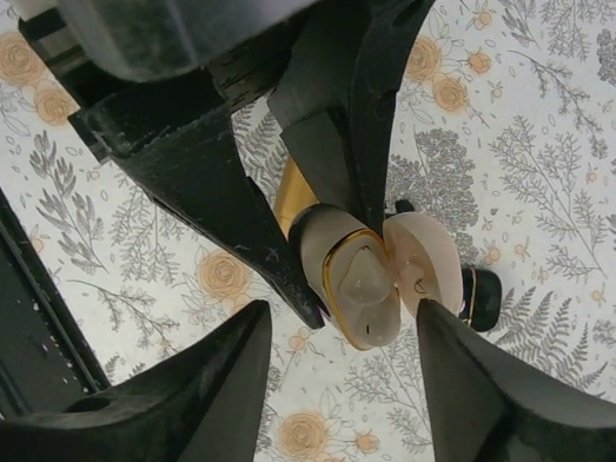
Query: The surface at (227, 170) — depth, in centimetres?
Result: 11.3 centimetres from the camera.
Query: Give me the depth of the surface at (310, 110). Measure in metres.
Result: Around 0.147 metres.
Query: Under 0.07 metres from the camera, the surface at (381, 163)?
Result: No.
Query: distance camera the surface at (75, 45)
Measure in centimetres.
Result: 9.1 centimetres or so.
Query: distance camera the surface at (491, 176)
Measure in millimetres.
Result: Estimated at 431 millimetres.
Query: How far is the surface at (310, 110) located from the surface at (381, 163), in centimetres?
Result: About 2.5 centimetres, straight-line.
